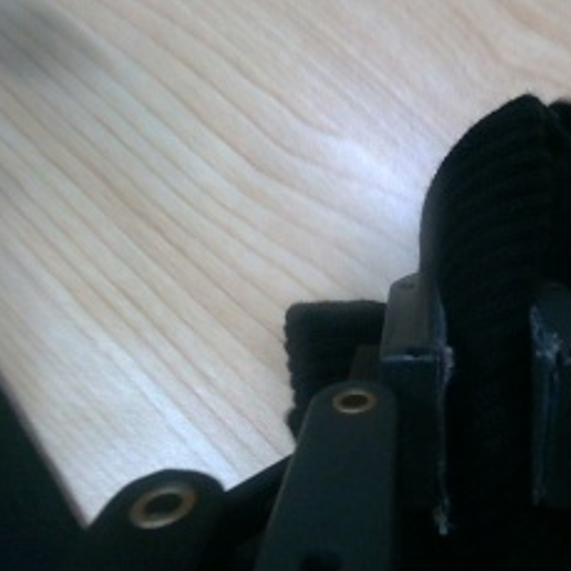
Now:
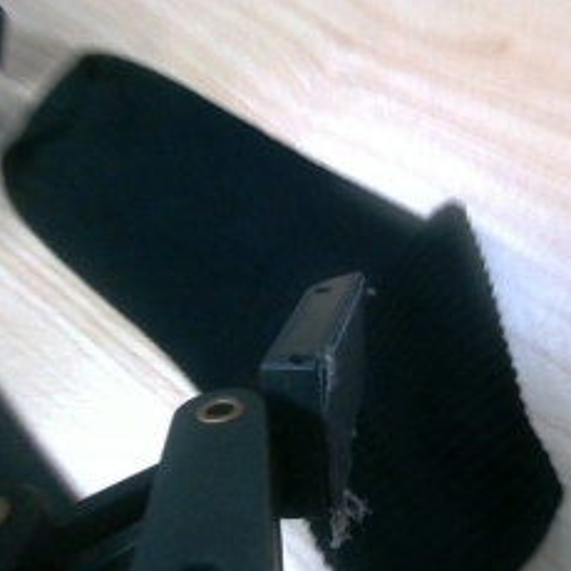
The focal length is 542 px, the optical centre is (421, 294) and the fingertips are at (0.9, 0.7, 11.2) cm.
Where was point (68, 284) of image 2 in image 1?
[153, 326]
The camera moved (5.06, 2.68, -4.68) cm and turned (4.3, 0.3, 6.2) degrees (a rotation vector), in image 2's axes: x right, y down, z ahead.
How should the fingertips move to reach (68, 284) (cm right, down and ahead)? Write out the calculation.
In image 1: (153, 326)
Lens distortion: small
Corrected for the turn = (153, 326) rotated by (-4.3, -0.3, -6.2) degrees = (154, 397)
Disparity in y = 397 - 284 = 113 px
Pixels from centre = 397 - 294 = 103 px
Depth = (focal length * move down - pixels from centre * move ahead) / disparity = (542 * 2.68 - 103 * (-4.68)) / 113 = (1452.56 - (-482.04)) / 113 = 1934.6 / 113 = 17.1 cm
Right of the camera ≈ -11.3 cm
Down from the camera ≈ -0.3 cm
From the fingertips = (right, down, depth) - fingertips = (-11.3, -0.3, 17.1) - (0.9, 0.7, 11.2) = (-12.2, -1.0, 5.9) cm
Would the fingertips close on that exact spot? no
